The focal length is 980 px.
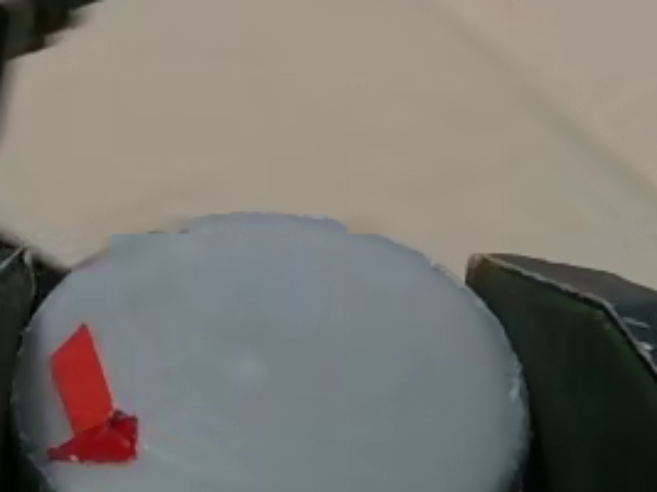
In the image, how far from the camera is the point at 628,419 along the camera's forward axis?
0.076m

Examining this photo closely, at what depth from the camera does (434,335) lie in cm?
9.2

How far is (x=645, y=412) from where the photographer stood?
74 mm

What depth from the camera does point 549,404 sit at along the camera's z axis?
0.291 ft

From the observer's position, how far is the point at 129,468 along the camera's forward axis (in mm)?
77

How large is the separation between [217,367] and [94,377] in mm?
11

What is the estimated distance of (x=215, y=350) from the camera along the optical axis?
8.7 centimetres

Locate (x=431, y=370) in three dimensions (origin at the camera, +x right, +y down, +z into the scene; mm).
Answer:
(9, 11, 89)

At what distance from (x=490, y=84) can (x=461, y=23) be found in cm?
7.2

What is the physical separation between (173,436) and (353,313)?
0.073ft

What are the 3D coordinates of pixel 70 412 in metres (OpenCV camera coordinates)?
(-0.022, 0.014, 0.081)

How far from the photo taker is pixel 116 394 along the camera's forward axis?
3.25 inches

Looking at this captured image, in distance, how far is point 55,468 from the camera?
0.252 feet

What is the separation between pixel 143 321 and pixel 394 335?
0.023 metres

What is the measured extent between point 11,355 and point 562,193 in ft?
1.151

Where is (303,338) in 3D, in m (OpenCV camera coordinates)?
(-0.002, 0.008, 0.090)

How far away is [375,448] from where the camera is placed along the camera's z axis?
0.082 meters
